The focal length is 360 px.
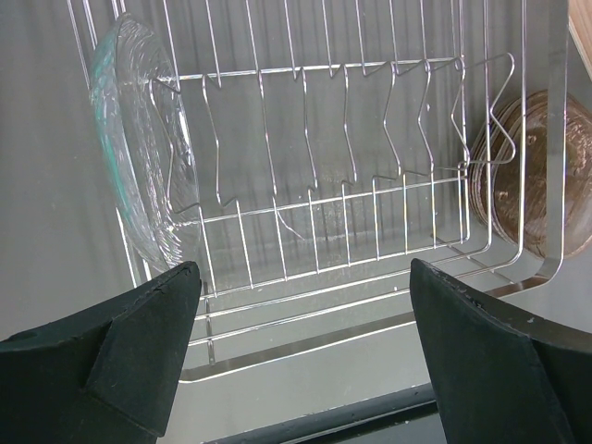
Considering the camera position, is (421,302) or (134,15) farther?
(134,15)

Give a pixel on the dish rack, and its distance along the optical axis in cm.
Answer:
[370, 185], 34.8 cm

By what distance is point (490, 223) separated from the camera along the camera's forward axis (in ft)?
1.16

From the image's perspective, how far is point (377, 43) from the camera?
1.073 feet

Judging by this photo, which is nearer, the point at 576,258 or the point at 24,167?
the point at 24,167

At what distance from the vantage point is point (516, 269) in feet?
1.37

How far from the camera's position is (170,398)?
119mm

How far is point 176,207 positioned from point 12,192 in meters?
0.12

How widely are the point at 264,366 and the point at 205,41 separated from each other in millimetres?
293

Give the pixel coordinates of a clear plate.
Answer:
(139, 157)

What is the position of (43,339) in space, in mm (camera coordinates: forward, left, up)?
(70, 50, -23)

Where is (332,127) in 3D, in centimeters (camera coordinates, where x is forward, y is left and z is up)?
(32.8, -2.9, 8.7)

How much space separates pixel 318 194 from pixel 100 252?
0.625 ft

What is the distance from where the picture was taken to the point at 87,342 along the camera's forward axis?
0.242 feet

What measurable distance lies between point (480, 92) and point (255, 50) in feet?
0.76

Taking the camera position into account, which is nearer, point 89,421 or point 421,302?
point 89,421

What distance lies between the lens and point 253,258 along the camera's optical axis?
327 mm

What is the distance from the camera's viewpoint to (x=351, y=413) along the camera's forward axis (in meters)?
0.39

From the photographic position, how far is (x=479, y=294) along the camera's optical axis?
10.3 cm
